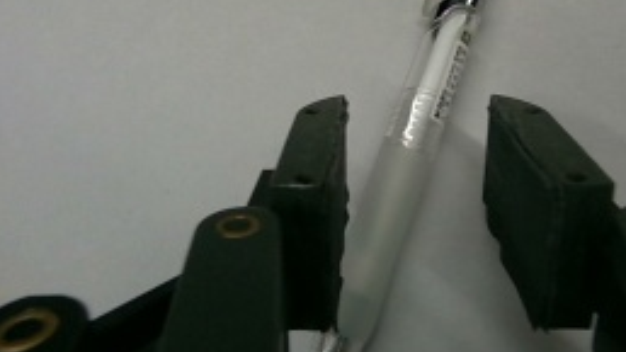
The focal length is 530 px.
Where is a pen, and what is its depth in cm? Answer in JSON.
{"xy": [379, 229], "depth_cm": 11.2}
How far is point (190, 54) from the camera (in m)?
0.139
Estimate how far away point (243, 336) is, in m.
0.050
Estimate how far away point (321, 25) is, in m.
0.138
